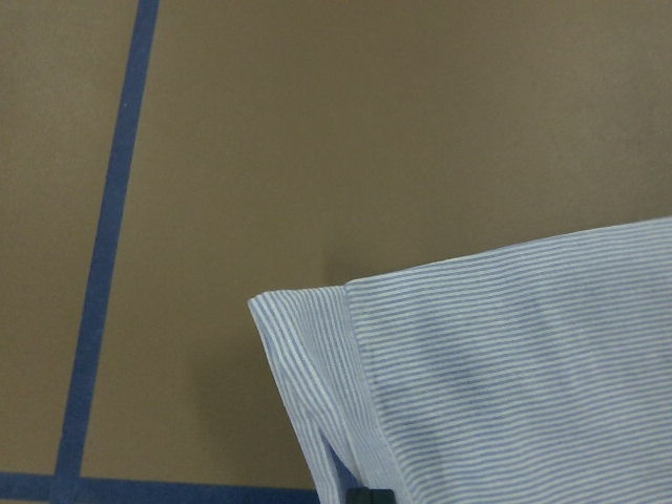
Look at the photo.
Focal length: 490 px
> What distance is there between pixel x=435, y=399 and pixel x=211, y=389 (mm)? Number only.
92
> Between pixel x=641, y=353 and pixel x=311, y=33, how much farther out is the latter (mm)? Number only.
34
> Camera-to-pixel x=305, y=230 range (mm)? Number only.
220
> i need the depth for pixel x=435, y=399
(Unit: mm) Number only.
196
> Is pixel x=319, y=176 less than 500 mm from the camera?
Yes
